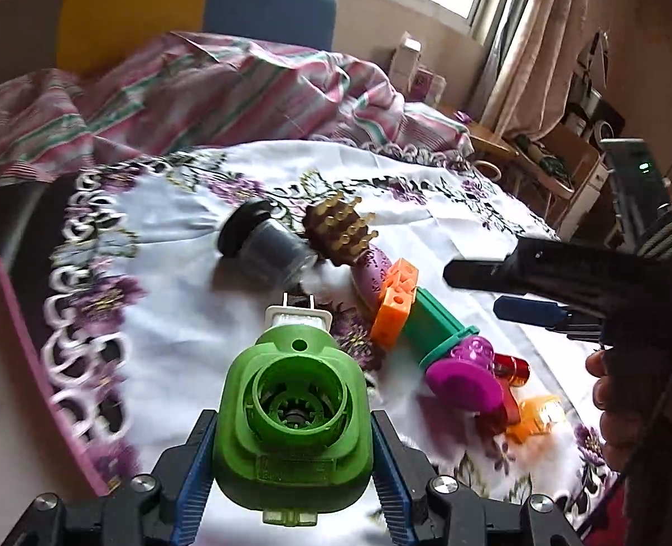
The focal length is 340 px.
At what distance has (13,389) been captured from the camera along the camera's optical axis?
131mm

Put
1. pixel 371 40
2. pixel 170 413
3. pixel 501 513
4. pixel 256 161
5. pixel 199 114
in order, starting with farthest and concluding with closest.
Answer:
pixel 371 40 → pixel 199 114 → pixel 256 161 → pixel 170 413 → pixel 501 513

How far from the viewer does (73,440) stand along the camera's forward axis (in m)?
0.110

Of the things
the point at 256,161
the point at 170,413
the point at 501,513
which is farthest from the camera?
the point at 256,161

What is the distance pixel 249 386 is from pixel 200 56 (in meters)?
0.713

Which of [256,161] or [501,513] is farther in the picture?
[256,161]

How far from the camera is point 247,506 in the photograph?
0.084 metres

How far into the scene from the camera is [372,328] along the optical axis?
26.0cm

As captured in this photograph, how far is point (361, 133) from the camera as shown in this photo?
0.564 meters

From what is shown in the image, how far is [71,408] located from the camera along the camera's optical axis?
0.470 feet

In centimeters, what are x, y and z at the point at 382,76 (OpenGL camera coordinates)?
(10.1, 39.2, -59.8)

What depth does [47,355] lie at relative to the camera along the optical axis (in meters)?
0.160

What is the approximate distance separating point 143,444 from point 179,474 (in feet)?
0.361

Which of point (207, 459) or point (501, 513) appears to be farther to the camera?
point (207, 459)

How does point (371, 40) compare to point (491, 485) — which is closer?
point (491, 485)

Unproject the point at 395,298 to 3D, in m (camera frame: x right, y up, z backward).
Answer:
(0.044, -0.018, -0.249)

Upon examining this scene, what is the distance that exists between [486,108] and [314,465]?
69.42 inches

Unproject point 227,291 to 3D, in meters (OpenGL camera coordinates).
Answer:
(-0.082, -0.014, -0.253)

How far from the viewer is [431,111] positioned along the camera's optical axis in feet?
2.157

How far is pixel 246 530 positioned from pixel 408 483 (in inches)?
4.54

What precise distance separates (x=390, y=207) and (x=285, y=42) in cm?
70.3

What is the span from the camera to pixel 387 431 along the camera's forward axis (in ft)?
0.323

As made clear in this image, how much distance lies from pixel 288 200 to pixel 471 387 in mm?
272
